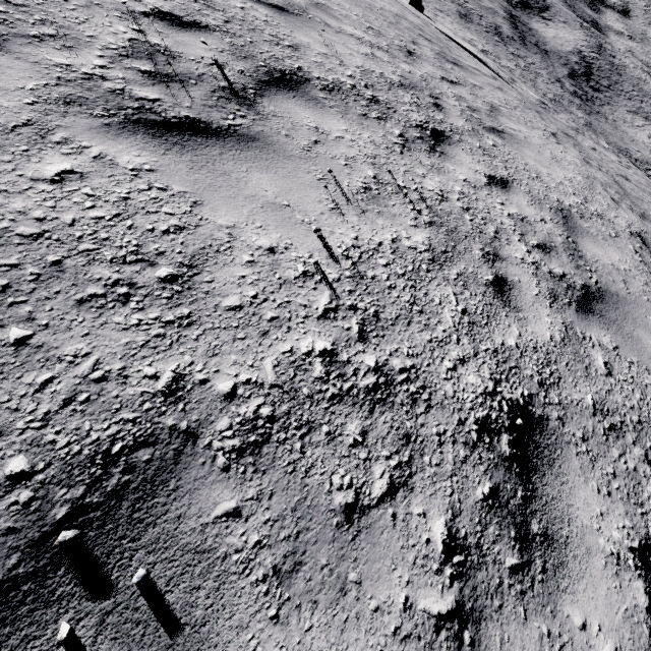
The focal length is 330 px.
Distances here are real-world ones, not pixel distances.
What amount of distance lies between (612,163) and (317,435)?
65.6 ft

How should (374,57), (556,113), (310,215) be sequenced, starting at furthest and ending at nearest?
(556,113) > (374,57) > (310,215)

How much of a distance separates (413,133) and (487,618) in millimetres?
4633

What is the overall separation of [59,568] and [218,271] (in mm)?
1330

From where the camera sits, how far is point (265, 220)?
216 centimetres

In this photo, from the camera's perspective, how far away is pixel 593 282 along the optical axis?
12.0 ft

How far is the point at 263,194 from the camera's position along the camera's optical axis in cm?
231

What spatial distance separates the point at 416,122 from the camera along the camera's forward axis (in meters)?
4.44

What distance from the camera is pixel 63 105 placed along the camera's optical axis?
6.73ft

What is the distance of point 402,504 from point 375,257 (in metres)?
1.59

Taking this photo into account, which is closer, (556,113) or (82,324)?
(82,324)

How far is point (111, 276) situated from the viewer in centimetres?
155

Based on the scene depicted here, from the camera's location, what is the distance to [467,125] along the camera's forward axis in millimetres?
5355

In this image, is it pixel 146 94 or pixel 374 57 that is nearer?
pixel 146 94

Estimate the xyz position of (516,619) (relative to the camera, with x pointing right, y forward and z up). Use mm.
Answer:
(842, 1437, -1300)

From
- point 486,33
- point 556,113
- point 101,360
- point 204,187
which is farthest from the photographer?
point 486,33

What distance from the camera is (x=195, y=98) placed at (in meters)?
2.68

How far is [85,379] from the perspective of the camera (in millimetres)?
1299

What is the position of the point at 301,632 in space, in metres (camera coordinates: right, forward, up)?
(-0.08, 1.15, -1.08)

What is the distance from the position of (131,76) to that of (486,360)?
338 cm

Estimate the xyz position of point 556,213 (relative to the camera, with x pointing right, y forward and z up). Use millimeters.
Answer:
(3224, 4535, 1566)

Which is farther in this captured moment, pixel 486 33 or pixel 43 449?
pixel 486 33

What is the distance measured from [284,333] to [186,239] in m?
0.77
